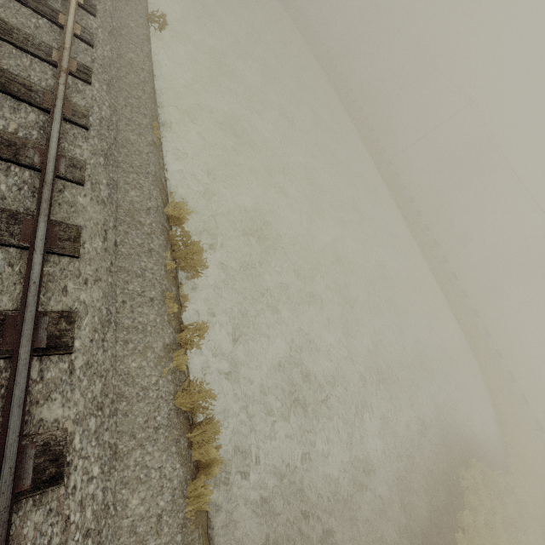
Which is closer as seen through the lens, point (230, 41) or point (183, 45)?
point (183, 45)

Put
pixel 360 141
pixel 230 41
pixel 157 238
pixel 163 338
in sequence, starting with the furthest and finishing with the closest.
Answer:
pixel 360 141 > pixel 230 41 > pixel 157 238 > pixel 163 338

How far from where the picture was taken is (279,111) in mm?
17922

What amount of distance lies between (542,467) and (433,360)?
561 inches

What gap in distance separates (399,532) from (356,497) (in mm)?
1874

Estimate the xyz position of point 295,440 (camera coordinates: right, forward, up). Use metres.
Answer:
(0.53, 6.40, -3.95)

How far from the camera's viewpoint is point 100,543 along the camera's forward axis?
2973mm

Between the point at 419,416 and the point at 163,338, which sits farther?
the point at 419,416

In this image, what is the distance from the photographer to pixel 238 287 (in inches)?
301

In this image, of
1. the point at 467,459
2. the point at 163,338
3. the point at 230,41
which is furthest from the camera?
the point at 230,41

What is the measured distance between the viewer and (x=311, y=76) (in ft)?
101

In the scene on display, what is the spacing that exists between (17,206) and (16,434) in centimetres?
295

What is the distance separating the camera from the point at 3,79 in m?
4.44

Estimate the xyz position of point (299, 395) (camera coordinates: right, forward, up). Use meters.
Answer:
(0.71, 7.21, -3.25)

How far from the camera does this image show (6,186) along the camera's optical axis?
383cm

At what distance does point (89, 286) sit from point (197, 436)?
2872 millimetres

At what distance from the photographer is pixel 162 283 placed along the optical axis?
198 inches

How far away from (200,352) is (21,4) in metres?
7.92

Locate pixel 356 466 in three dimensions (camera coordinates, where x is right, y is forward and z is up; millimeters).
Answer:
(2265, 7359, -5232)

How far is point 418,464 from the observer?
30.8ft

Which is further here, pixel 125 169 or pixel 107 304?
pixel 125 169

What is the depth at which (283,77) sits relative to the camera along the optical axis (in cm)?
2241
